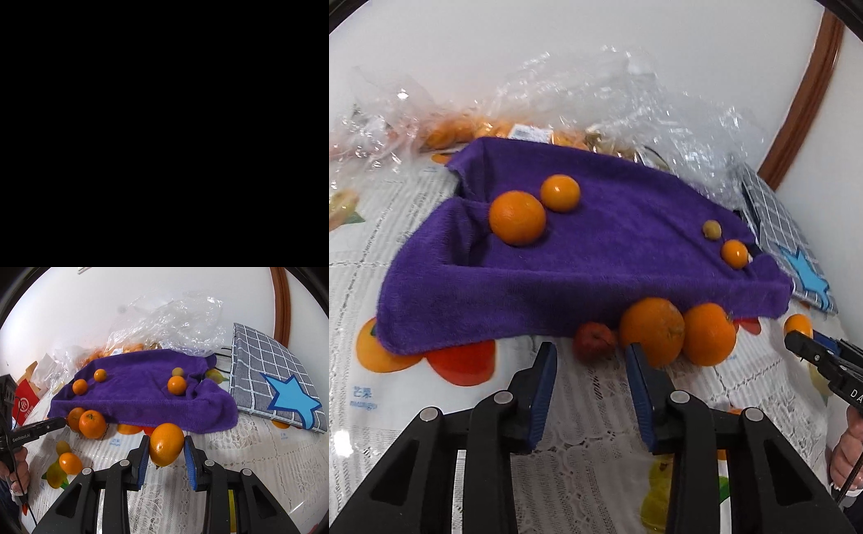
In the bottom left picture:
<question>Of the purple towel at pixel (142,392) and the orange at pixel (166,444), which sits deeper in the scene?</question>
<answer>purple towel</answer>
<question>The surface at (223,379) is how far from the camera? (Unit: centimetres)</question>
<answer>24.6</answer>
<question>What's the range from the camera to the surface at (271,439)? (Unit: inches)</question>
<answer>5.0</answer>
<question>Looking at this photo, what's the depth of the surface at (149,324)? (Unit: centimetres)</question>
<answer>36.6</answer>
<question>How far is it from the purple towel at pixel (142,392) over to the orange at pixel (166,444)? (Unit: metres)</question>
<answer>0.148</answer>
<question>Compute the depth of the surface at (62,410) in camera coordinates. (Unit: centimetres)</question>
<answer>20.3</answer>
